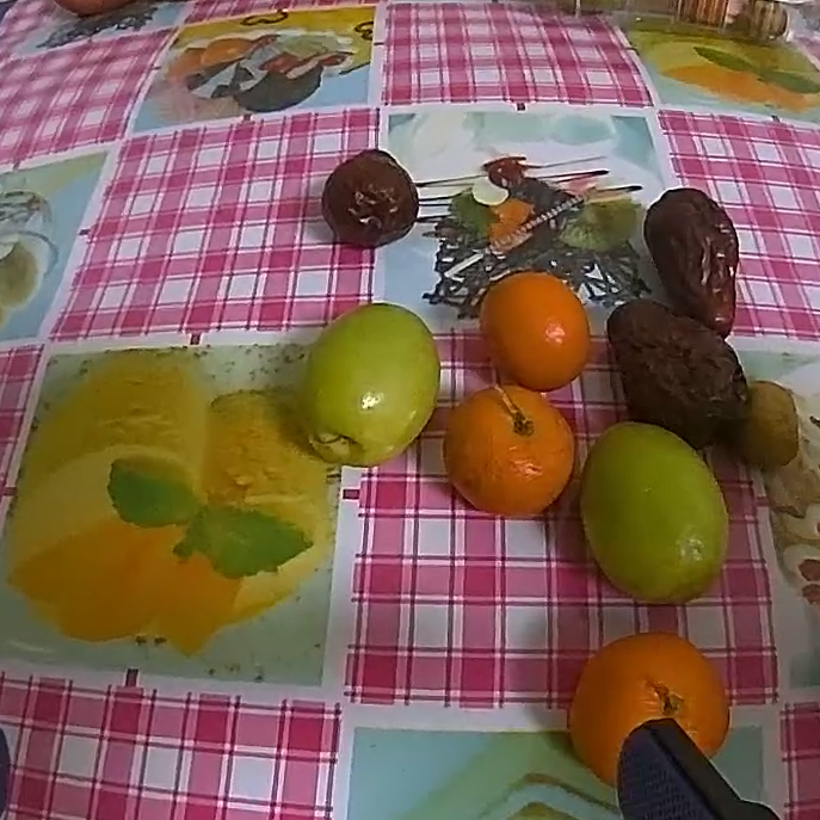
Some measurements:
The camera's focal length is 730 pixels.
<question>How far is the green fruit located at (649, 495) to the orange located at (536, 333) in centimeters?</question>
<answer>Looks like 5.7 cm.</answer>
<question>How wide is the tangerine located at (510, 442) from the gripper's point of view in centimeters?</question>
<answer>My estimate is 3.4 cm.</answer>
